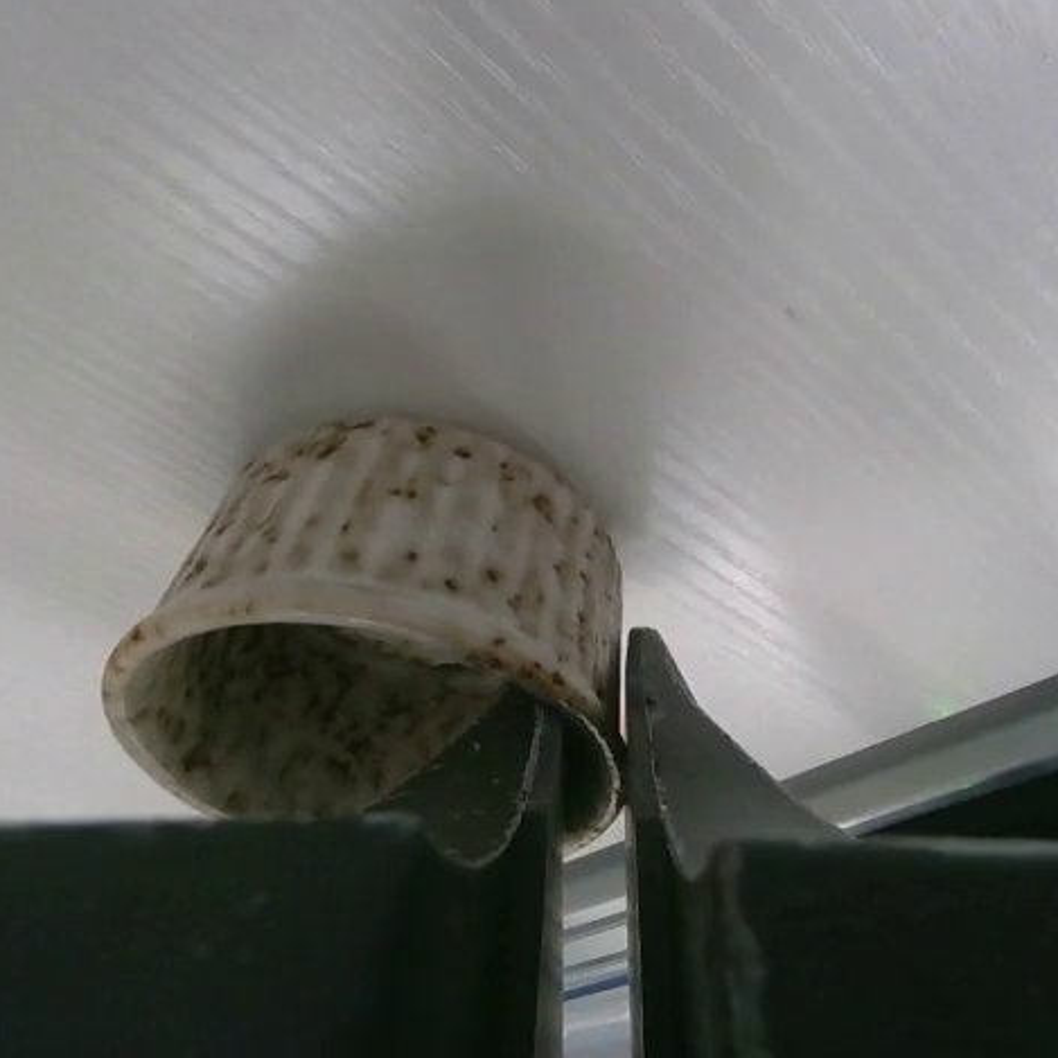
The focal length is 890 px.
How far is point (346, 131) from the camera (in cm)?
9.9
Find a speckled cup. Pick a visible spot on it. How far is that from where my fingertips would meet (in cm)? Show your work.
Where the fingertips would meet: at (602, 644), depth ~ 14.9 cm
Speckled cup: at (395, 574), depth ~ 10.6 cm
Ahead = object depth - fingertip depth = 10.6 - 14.9 = -4.3 cm
Right of the fingertips ~ -2.4 cm
Down from the fingertips ~ -1.4 cm
Distance = sqrt(ahead**2 + right**2 + down**2) = sqrt((-4.3)**2 + (-2.4)**2 + (-1.4)**2) = 5.1 cm
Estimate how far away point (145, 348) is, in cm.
12.1
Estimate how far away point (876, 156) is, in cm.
10.1
